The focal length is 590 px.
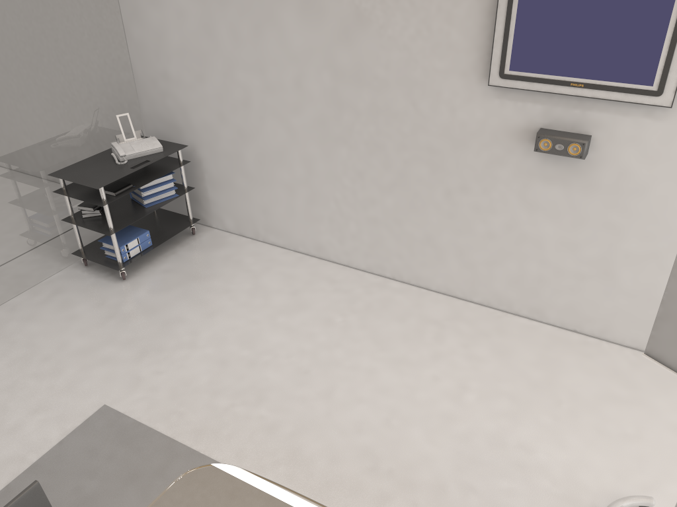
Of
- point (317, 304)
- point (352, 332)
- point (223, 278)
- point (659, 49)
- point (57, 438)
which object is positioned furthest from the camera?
point (223, 278)

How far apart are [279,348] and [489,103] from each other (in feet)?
7.01

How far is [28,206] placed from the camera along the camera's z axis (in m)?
4.56

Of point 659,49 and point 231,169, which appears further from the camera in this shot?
point 231,169

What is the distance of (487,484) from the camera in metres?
3.10

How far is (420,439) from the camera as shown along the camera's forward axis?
336cm

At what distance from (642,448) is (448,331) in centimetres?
140

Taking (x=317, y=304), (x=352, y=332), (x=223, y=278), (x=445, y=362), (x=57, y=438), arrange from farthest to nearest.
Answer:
(x=223, y=278) → (x=317, y=304) → (x=352, y=332) → (x=445, y=362) → (x=57, y=438)

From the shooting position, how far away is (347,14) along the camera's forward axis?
12.8ft

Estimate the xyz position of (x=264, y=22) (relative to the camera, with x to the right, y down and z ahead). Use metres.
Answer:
(-0.54, -1.67, 4.24)

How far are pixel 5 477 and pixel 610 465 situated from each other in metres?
3.29

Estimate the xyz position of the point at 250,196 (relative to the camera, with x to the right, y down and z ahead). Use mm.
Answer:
(-766, -500, 5130)

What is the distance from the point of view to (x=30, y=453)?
3327 millimetres

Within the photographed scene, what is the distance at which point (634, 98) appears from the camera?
3.23 m

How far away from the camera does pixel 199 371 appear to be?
3.88 metres

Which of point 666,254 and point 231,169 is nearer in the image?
point 666,254

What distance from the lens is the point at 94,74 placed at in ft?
15.7

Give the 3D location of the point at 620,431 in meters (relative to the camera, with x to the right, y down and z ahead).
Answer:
(1.63, 1.03, 3.38)

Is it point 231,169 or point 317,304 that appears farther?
point 231,169

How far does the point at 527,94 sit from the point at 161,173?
298 centimetres

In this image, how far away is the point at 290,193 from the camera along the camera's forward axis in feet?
16.0

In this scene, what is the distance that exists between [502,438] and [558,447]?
0.31 m

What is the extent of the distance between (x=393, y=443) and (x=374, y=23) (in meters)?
2.63
